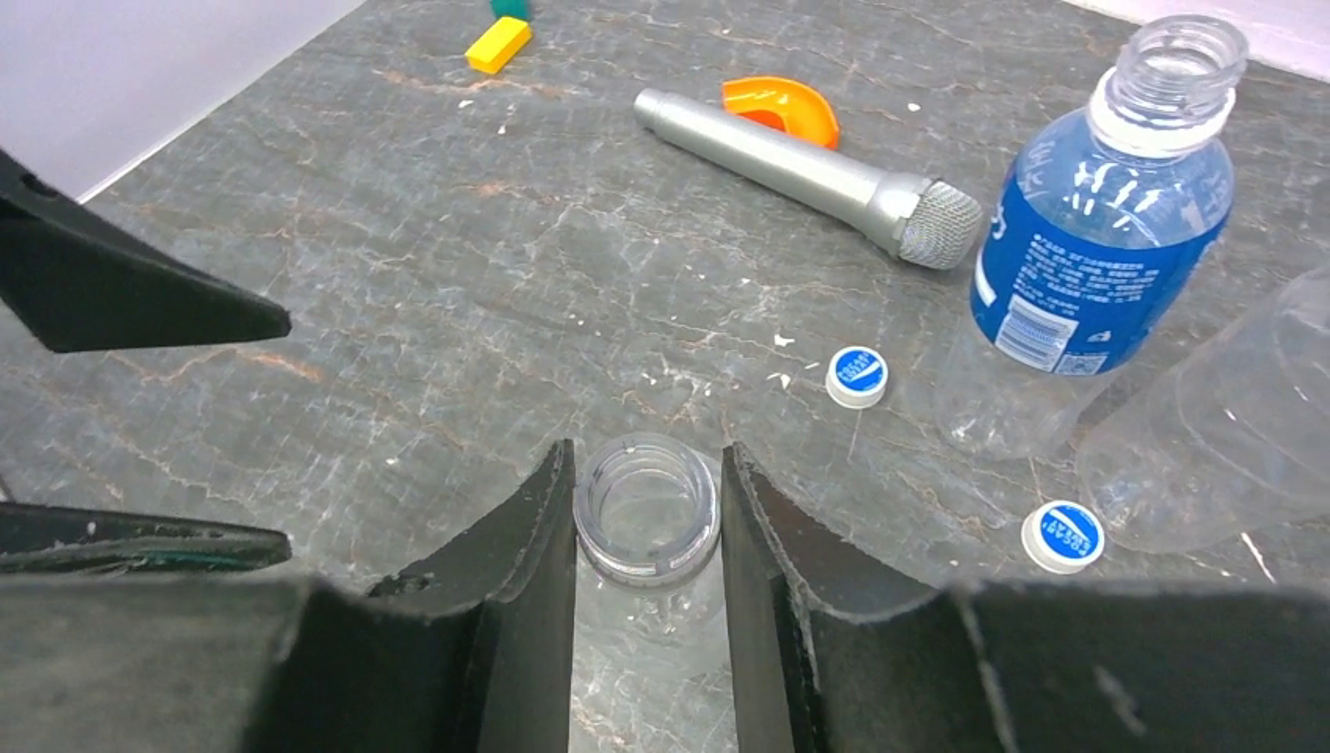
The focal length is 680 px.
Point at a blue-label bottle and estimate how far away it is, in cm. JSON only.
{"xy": [1098, 236], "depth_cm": 19.4}
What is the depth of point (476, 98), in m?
0.512
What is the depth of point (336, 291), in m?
0.438
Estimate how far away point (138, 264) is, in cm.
21.6
